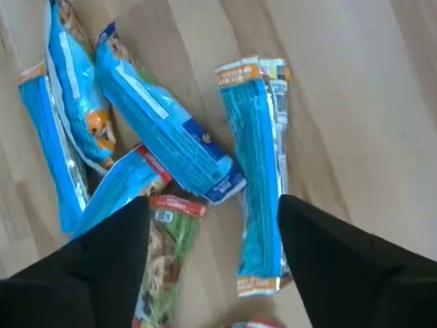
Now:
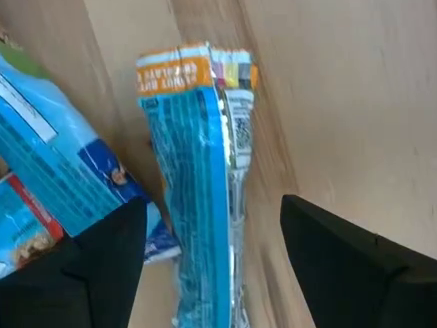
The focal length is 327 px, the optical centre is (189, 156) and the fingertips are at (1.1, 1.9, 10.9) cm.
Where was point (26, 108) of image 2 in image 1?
[152, 101]
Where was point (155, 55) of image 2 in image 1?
[226, 64]
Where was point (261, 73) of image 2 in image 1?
[291, 70]
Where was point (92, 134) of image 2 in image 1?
[188, 115]
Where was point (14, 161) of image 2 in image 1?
[144, 131]
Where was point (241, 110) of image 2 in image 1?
[279, 90]
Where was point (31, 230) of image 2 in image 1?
[152, 177]
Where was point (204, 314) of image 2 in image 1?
[263, 220]
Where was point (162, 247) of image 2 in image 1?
[235, 184]
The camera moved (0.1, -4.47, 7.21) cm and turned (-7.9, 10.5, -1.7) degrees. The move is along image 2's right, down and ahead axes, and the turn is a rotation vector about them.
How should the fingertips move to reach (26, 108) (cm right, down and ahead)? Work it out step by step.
Match in image 1: (152, 101)
Lens distortion: small
With the camera's turn undone = (152, 101) rotated by (7.9, -10.5, 1.7) degrees = (89, 48)
Disparity in x = 89 - 26 = 63 px
Pixels from centre = 89 - 189 = -100 px
Depth = (focal length × move right - pixels from centre × move ahead) / disparity = (327 × 0.1 - (-100) × 7.21) / 63 = (32.7 - (-721)) / 63 = 753.7 / 63 = 12.0 cm
Right of the camera = (x - centre x) × depth / focal length = (26 - 189) × 12.0 / 327 = -6.0 cm
Down from the camera = (y - centre y) × depth / focal length = (108 - 156) × 12.0 / 327 = -1.8 cm
Offset = (right, down, depth) - fingertips = (-6.0, -1.8, 12.0) - (1.1, 1.9, 10.9) = (-7.1, -3.7, 1.1) cm
Between the fingers? no
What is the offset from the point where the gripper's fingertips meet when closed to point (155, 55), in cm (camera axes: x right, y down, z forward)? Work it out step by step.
Match in image 1: (226, 64)
Lens distortion: small
With the camera's turn undone = (226, 64) rotated by (7.9, -10.5, 1.7) degrees = (170, 14)
Disparity in y = 14 - 55 = -41 px
Pixels from centre = 14 - 156 = -142 px
Depth = (focal length × move down - pixels from centre × move ahead) / disparity = (327 × (-4.47) - (-142) × 7.21) / (-41) = (-1461.69 - (-1023.82)) / (-41) = -437.87 / (-41) = 10.7 cm
Right of the camera = (x - centre x) × depth / focal length = (155 - 189) × 10.7 / 327 = -1.1 cm
Down from the camera = (y - centre y) × depth / focal length = (55 - 156) × 10.7 / 327 = -3.3 cm
Offset = (right, down, depth) - fingertips = (-1.1, -3.3, 10.7) - (1.1, 1.9, 10.9) = (-2.2, -5.2, -0.2) cm
Between the fingers? no
